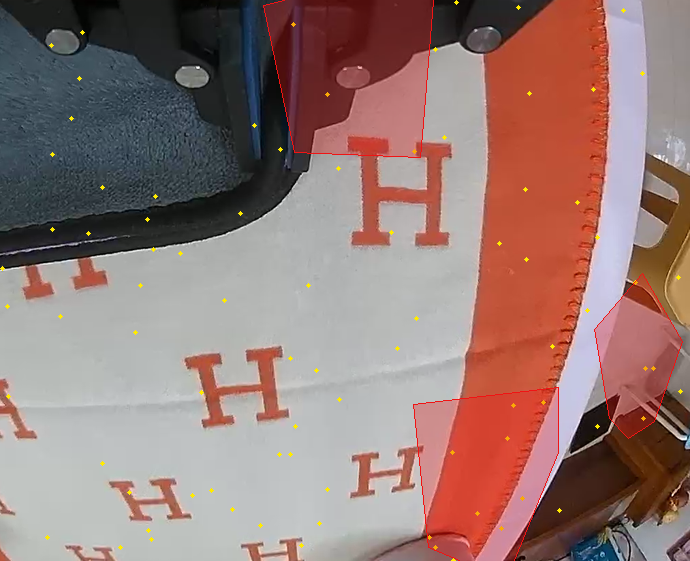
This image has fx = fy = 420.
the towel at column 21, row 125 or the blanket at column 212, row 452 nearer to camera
the towel
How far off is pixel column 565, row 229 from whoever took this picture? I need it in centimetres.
19.6cm
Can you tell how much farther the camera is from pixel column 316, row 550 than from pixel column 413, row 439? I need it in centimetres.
3.9cm
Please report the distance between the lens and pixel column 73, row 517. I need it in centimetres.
21.3cm
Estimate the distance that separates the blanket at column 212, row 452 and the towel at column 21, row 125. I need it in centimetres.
18.4cm
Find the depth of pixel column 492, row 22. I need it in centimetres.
6.1cm
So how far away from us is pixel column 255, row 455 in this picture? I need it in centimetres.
21.3cm
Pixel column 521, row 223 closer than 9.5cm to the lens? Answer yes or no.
no
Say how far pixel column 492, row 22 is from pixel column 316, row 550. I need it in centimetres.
33.1cm
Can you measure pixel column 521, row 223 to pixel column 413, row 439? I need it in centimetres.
13.5cm
